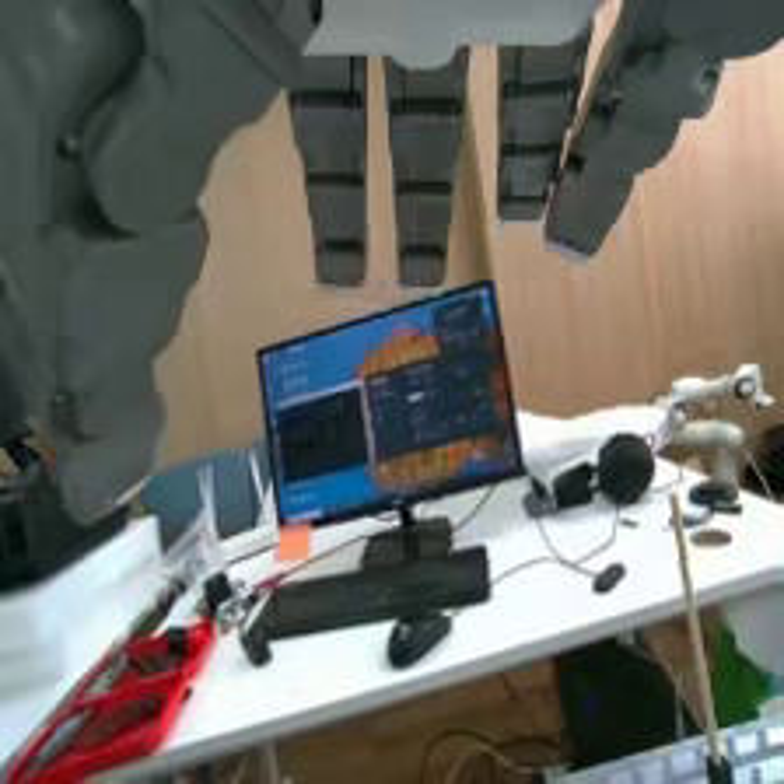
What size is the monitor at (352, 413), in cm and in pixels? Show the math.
True size ~ 54.2 cm
Endpoints: (266, 430), (510, 383)
Size in pixels = sqrt((510 - 266)**2 + (430 - 383)**2) = 248 px
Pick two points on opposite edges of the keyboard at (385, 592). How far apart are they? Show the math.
True size ~ 42.6 cm
Endpoints: (259, 617), (486, 573)
Size in pixels = sqrt((486 - 259)**2 + (617 - 573)**2) = 231 px
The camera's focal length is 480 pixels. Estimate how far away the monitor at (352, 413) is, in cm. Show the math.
Distance from the camera = focal length * true size / size in pixels = 480 * 54.2 / 248 = 104.9 cm
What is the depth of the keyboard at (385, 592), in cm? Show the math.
Distance from the camera = focal length * true size / size in pixels = 480 * 42.6 / 231 = 88.5 cm
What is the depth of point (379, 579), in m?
0.914
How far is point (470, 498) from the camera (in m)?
1.220
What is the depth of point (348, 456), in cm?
105.2
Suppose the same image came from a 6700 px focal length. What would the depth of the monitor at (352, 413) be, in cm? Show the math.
Distance from the camera = focal length * true size / size in pixels = 6700 * 54.2 / 248 = 1464.3 cm
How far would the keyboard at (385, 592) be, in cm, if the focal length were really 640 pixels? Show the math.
Distance from the camera = focal length * true size / size in pixels = 640 * 42.6 / 231 = 118.0 cm
